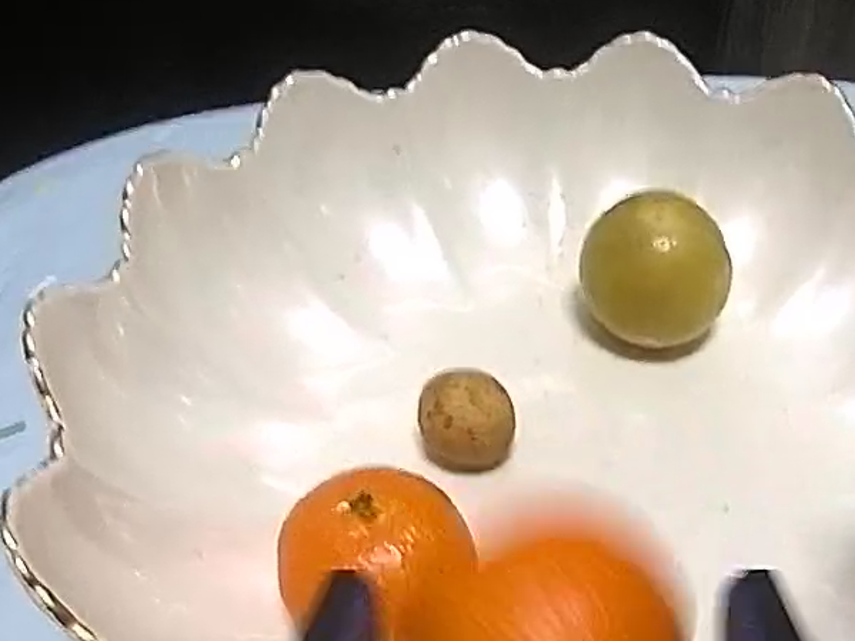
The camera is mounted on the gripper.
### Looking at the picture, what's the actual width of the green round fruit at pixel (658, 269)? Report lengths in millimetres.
Looks like 46 millimetres.

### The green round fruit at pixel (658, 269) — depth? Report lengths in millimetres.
The green round fruit at pixel (658, 269) sits about 252 millimetres away.

